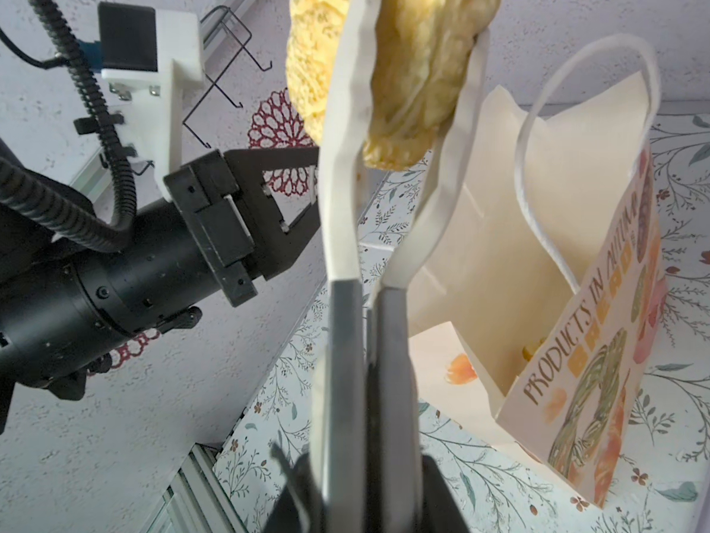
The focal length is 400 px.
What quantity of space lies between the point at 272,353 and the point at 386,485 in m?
0.729

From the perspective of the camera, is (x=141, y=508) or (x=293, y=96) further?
(x=141, y=508)

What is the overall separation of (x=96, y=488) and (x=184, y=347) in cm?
22.5

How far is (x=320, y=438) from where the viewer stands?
7.4 cm

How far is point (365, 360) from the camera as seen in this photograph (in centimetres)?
8.4

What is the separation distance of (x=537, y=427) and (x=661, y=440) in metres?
0.239

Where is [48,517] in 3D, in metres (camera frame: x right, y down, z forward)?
(-0.436, 0.335, 0.596)

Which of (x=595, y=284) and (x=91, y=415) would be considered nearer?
(x=595, y=284)

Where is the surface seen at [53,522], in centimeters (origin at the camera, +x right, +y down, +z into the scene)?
(-43.3, 34.4, 60.1)

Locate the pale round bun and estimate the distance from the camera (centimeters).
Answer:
(417, 27), 9.9 centimeters

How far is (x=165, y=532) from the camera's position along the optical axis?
2.147 ft

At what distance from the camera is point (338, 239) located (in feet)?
0.290

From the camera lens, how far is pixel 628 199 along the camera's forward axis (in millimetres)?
204

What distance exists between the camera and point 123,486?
2.148ft

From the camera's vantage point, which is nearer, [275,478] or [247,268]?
[247,268]

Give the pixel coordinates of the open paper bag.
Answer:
(491,226)

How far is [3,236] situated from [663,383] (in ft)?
1.596

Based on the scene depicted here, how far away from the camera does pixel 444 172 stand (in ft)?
0.330

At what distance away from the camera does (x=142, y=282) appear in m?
0.197
